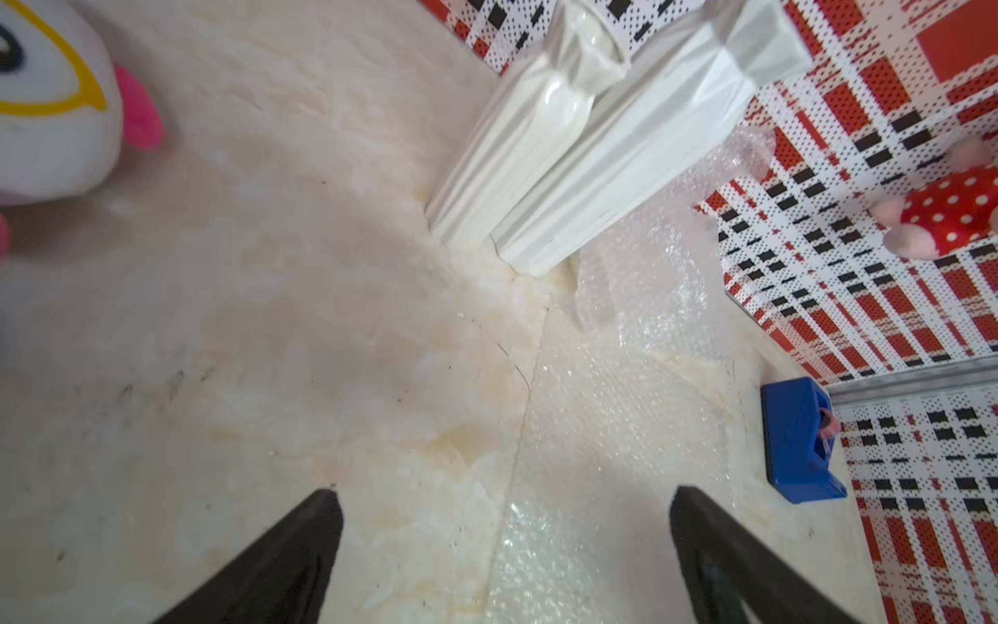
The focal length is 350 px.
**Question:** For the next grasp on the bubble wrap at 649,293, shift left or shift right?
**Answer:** Right.

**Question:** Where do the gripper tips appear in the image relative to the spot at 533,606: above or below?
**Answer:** Above.

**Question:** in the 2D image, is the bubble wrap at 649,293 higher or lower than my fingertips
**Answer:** Higher.

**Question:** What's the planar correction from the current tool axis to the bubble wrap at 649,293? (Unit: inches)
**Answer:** Right 5.8 in; down 2.3 in.

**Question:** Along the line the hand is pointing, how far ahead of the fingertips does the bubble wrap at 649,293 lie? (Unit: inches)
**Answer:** ~10.2 in.

